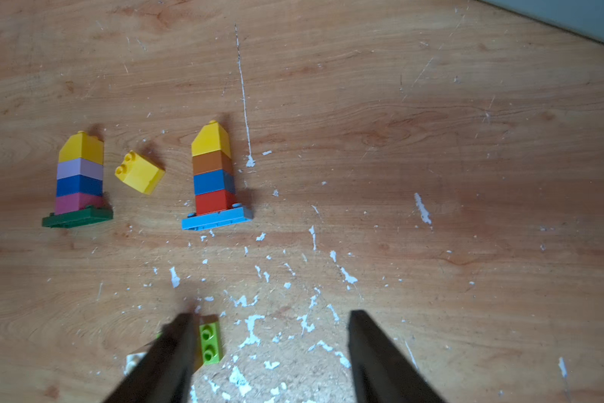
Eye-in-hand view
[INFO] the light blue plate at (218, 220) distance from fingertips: 16.0 centimetres
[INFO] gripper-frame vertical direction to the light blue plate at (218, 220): down
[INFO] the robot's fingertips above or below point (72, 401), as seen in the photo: above
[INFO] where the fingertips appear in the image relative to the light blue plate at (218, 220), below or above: below
